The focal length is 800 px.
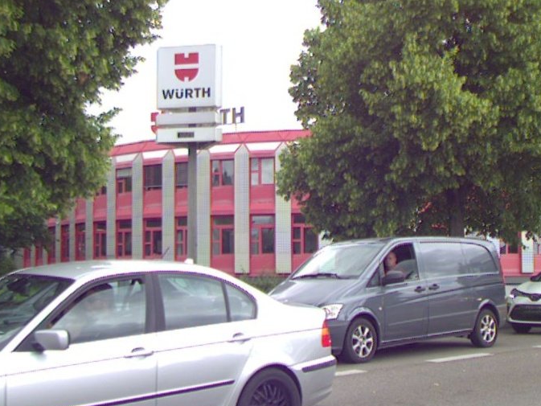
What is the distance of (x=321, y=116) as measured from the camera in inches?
771

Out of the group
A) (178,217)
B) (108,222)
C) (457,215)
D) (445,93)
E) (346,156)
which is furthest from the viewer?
(108,222)

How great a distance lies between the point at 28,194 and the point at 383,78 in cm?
922

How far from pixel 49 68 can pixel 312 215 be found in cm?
1209

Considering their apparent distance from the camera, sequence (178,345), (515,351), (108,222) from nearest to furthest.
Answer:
(178,345)
(515,351)
(108,222)

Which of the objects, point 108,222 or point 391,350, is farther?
point 108,222

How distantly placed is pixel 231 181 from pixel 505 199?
24.4 meters

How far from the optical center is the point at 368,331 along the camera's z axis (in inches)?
455

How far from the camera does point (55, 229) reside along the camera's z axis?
4930 cm

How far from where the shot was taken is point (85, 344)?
19.2 feet

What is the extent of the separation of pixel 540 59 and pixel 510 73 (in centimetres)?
83

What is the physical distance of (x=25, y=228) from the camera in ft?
154

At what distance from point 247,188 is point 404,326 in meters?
28.5

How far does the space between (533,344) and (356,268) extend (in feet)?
11.1

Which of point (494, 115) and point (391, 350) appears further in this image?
point (494, 115)

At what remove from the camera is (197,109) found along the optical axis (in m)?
27.0

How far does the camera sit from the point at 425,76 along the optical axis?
16.4 meters

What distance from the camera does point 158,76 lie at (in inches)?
1080

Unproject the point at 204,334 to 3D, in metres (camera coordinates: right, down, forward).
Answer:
(-0.47, 0.89, 5.57)

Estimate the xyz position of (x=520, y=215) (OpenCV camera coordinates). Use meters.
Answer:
(6.42, 0.34, 21.00)

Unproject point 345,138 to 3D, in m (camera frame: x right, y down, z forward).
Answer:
(1.82, -1.51, 19.91)

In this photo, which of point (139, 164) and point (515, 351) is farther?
point (139, 164)

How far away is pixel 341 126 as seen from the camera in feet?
63.0
